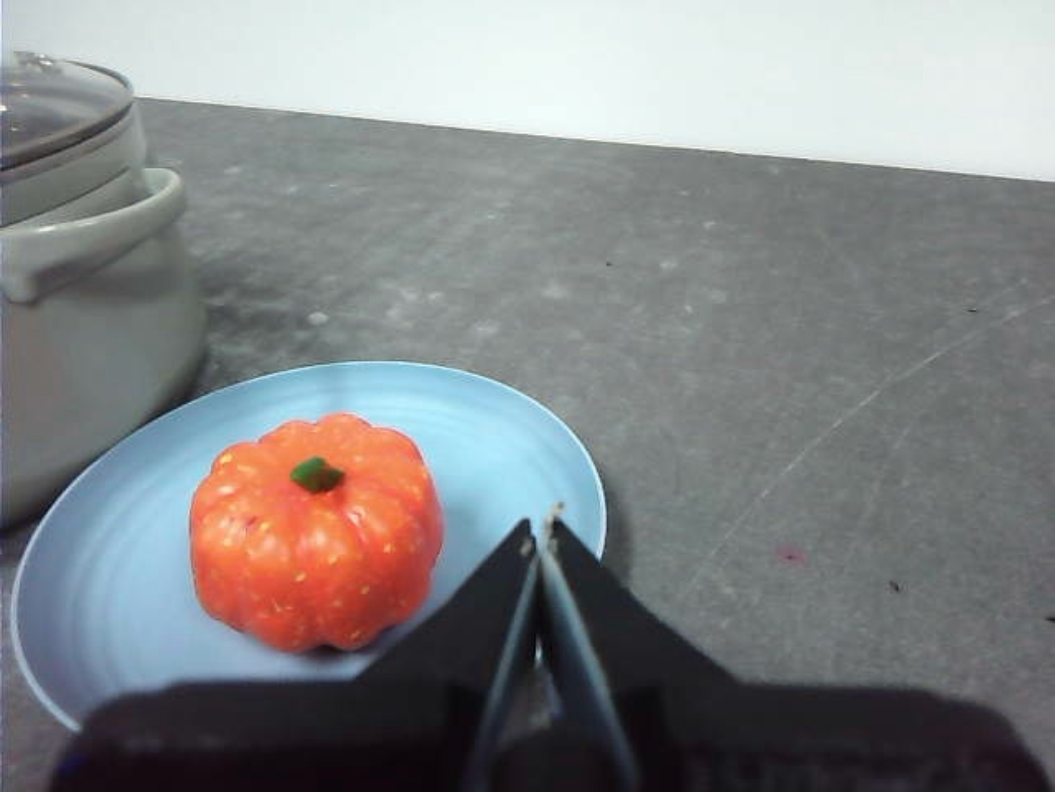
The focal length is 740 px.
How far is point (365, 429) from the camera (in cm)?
25.6
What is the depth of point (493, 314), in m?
0.45
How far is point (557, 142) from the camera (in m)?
0.74
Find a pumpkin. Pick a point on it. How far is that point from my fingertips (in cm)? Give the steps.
Where the fingertips would meet: at (540, 537), depth ≈ 13.4 cm
Pumpkin: at (315, 532), depth ≈ 22.0 cm
Ahead = object depth - fingertip depth = 22.0 - 13.4 = 8.6 cm
Right of the fingertips ≈ -6.6 cm
Down from the fingertips ≈ 1.5 cm
Total distance = √(ahead² + right² + down²) = √(8.6² + (-6.6)² + 1.5²) = 10.9 cm
